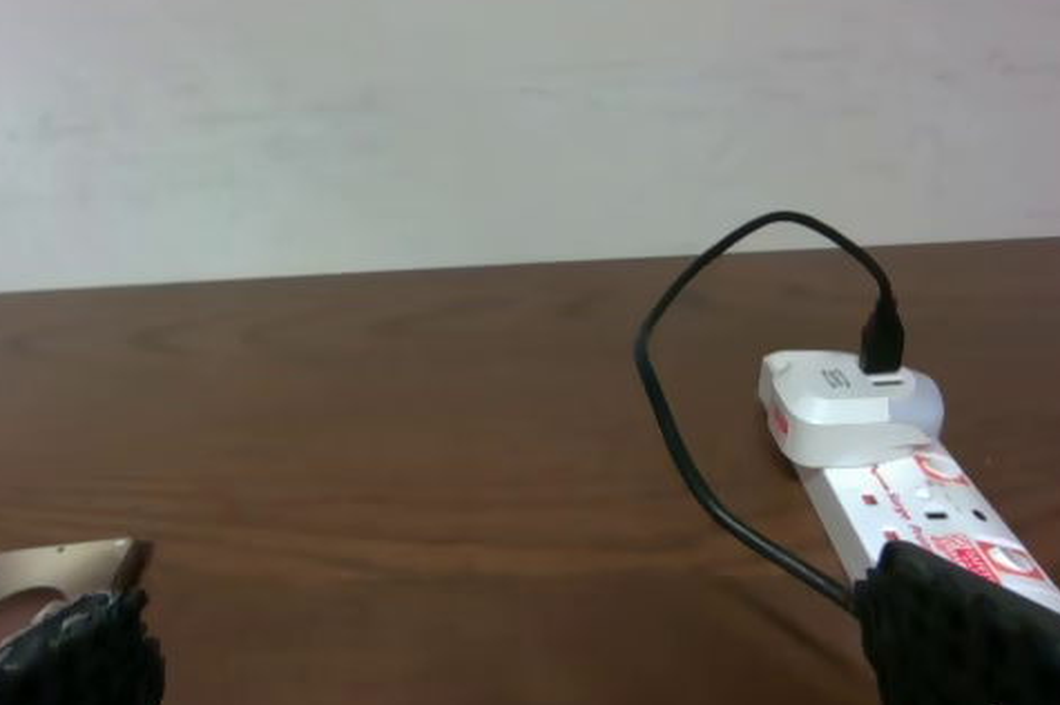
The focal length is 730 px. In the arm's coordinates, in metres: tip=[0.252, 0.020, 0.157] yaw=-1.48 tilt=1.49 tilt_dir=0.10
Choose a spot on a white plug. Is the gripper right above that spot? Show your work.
White plug: at (849, 418)
Spot straight below the gripper: below the picture
Gap right in the picture ≈ 0.154 m
Gap up in the picture ≈ 0.199 m
Picture right, in the arm's axes = (cos(yaw), sin(yaw)) = (cos(-1.48), sin(-1.48)) = (0.091, -0.996)
Picture up, in the arm's axes = (-sin(yaw), cos(yaw)) = (0.996, 0.091)
Move = gap right * picture right + gap up * picture up = 0.154 * (0.091, -0.996) + 0.199 * (0.996, 0.091) = (0.212, -0.135) m
Goal = tip + move = (0.252, 0.020) + (0.212, -0.135) = (0.464, -0.115) m
Distance to move = sqrt(0.212^2 + (-0.135)^2) = 0.251 m
Lined up (within 0.02 m)? 0.251 >= 0.02, so no
